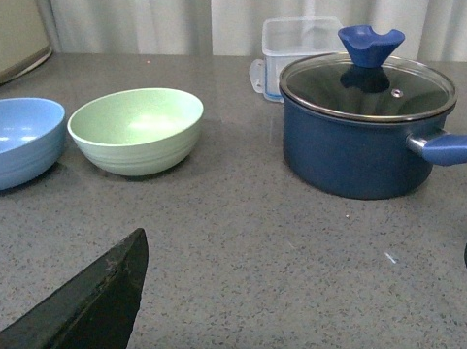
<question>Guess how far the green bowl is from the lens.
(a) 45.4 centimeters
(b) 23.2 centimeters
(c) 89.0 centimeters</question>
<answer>(a)</answer>
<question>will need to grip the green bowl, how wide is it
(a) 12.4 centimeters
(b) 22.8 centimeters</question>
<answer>(a)</answer>
